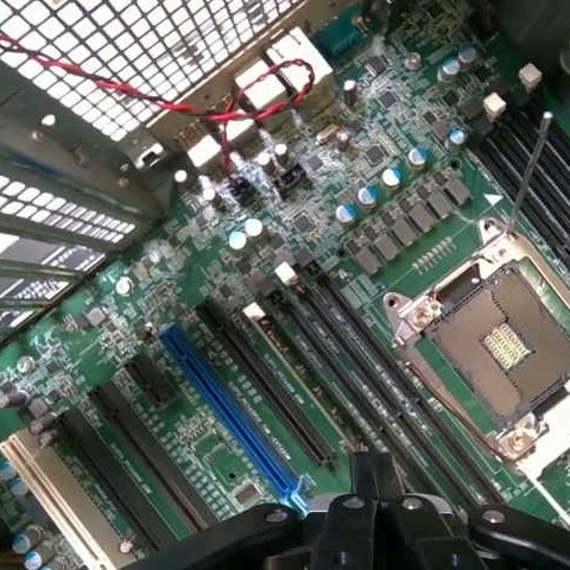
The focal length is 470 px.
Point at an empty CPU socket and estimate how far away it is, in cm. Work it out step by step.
Location: (507, 344)
Edges: (467, 295), (546, 398)
Size in the image = sqrt((546 - 467)**2 + (398 - 295)**2) = 130 px
Real size ~ 5.8 cm
Depth = focal length * real size / size in the image = 470 * 5.8 / 130 = 21.0 cm
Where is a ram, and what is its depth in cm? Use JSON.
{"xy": [305, 378], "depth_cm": 21.4}
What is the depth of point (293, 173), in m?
0.211
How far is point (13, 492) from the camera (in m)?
0.206
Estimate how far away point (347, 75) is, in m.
0.219
